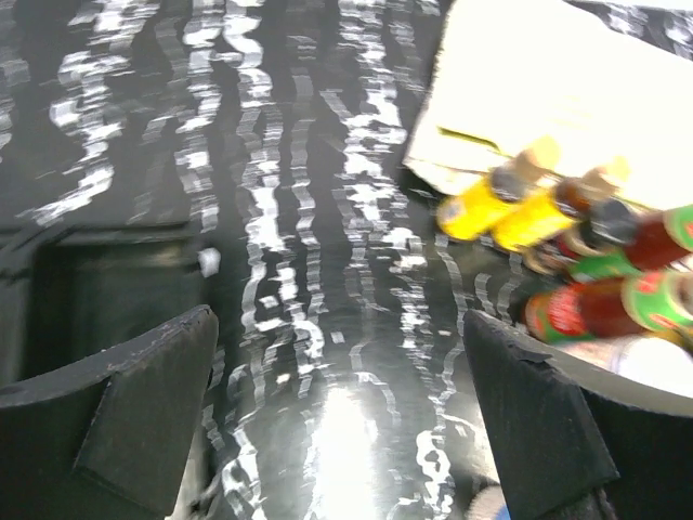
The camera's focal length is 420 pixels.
* **camera depth of pixel [171, 192]:** 386 mm.
* **pixel [448, 353] camera distance:** 395 mm.
* **camera range to pixel [444, 202]:** 433 mm.
* **sensor-to-pixel [528, 320] distance:** 402 mm.
* **depth of pixel [173, 90]:** 411 mm.
* **range to pixel [441, 325]:** 401 mm.
* **sensor-to-pixel [436, 426] distance:** 378 mm.
